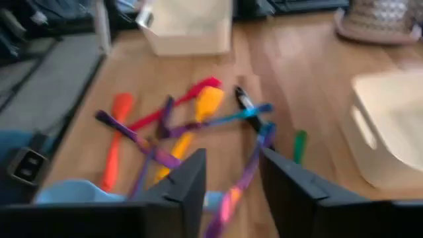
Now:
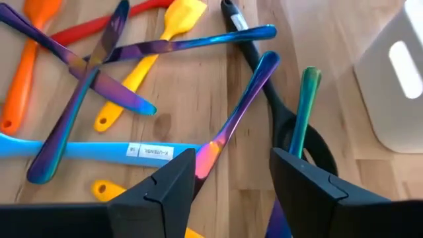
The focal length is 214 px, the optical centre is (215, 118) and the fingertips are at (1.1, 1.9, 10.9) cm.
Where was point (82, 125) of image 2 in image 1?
[147, 183]
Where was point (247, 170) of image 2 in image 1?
[259, 209]
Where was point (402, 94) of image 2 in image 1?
[369, 146]
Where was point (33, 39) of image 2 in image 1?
[117, 130]
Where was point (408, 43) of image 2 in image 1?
[361, 110]
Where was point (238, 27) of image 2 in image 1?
[247, 106]
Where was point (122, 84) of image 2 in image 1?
[170, 153]
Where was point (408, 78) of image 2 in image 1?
[369, 136]
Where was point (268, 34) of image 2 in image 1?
[267, 110]
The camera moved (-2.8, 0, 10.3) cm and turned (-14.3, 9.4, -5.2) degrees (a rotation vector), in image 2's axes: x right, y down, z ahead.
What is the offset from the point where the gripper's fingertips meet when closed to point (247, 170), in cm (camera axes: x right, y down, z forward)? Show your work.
In image 1: (259, 209)
Lens distortion: small
Without the rotation = (259, 209) rotated by (14.3, -9.4, 5.2) degrees = (216, 152)
Disparity in x = 216 - 247 = -31 px
Pixels from centre = 216 - 215 = 1 px
Depth = (focal length × move right - pixels from centre × move ahead) / disparity = (214 × (-2.8) - 1 × 10.3) / (-31) = (-599.2 - 10.3) / (-31) = -609.5 / (-31) = 19.7 cm
Right of the camera = (x - centre x) × depth / focal length = (247 - 215) × 19.7 / 214 = 2.9 cm
Down from the camera = (y - centre y) × depth / focal length = (170 - 118) × 19.7 / 214 = 4.8 cm
From the fingertips = (right, down, depth) - fingertips = (2.9, 4.8, 19.7) - (1.1, 1.9, 10.9) = (1.8, 2.9, 8.8) cm
Is that point where the fingertips would close? no
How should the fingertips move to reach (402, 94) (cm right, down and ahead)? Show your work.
In image 1: (369, 146)
Lens distortion: small
Without the rotation = (369, 146) rotated by (14.3, -9.4, 5.2) degrees = (319, 103)
Disparity in x = 319 - 402 = -83 px
Pixels from centre = 319 - 215 = 104 px
Depth = (focal length × move right - pixels from centre × move ahead) / disparity = (214 × (-2.8) - 104 × 10.3) / (-83) = (-599.2 - 1071.2) / (-83) = -1670.4 / (-83) = 20.1 cm
Right of the camera ≈ 17.8 cm
Down from the camera ≈ -2.3 cm
From the fingertips = (right, down, depth) - fingertips = (17.8, -2.3, 20.1) - (1.1, 1.9, 10.9) = (16.7, -4.2, 9.2) cm
Is that point where the fingertips would close? no
